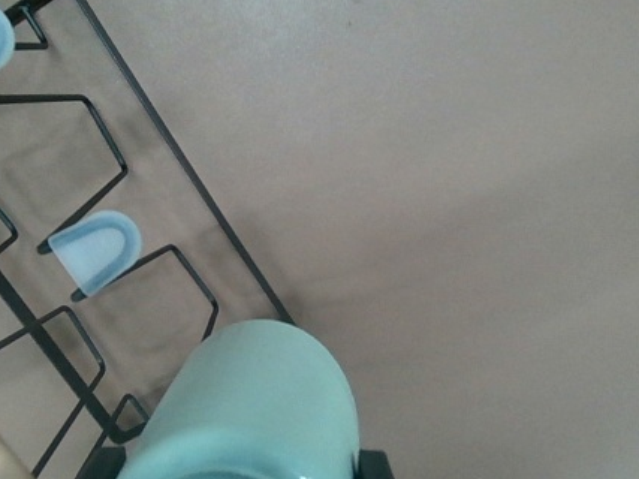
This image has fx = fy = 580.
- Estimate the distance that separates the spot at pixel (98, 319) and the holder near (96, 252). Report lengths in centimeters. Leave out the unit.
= 17.7
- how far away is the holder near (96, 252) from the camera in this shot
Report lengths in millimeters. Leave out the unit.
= 168
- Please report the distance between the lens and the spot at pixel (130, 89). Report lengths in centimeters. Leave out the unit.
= 30.1
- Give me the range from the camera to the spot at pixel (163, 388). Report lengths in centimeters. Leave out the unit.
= 34.0
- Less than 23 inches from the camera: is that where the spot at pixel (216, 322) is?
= yes
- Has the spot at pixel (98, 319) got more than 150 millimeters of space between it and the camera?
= yes
